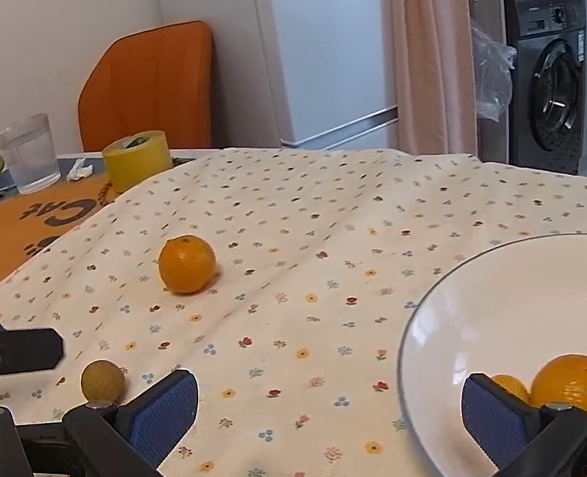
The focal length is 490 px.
What's the range from the camera to point [339, 456], in inches?

Around 8.2 in

Depth to point [373, 336], please. (in inches)

Around 10.8 in

From where this photo was taken, how far away is point [336, 70], in inches?

Around 41.7 in

What is the depth value of point [349, 278], in inches?

Around 13.0 in

How far is point [209, 438] from me, looking through this camera, in inches?

Around 9.0 in

Is point [407, 410] at less than 3.1 in from the camera? (yes/no)

No

How far is point [463, 92] from where the picture was taken, in inches?

Around 47.6 in

What is the true 3D distance from point [407, 410] to point [349, 278], in inches?

Around 6.2 in

